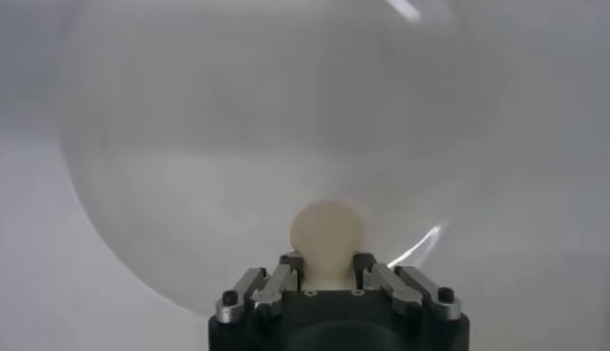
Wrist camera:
what's the real distance the point at <575, 16> to the plate seen at <190, 146>
Just about 34.9 centimeters.
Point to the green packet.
I don't see the green packet anywhere in the frame.
